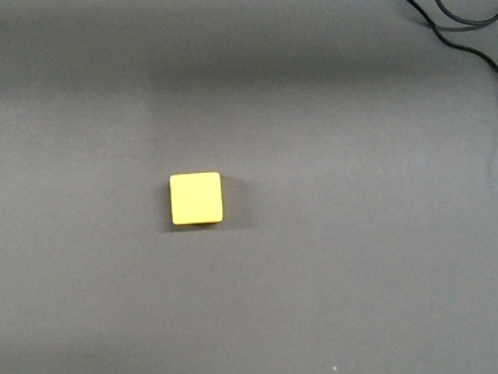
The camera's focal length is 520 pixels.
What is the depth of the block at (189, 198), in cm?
52.0
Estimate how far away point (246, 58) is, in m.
0.557
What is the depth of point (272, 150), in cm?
55.9
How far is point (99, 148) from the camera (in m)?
0.571
